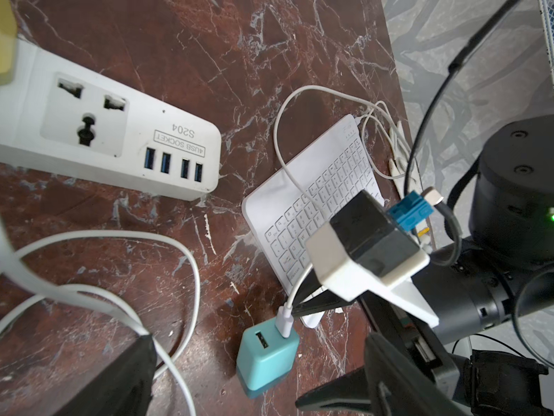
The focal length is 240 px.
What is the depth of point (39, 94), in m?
0.112
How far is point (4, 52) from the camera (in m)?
0.094
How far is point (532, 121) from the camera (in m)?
0.136
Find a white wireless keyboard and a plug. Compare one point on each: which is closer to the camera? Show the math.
White wireless keyboard: pixel (330, 167), depth ≈ 30.7 cm
Plug: pixel (266, 355), depth ≈ 16.4 cm
Compare the depths: 16.4 < 30.7
Answer: plug
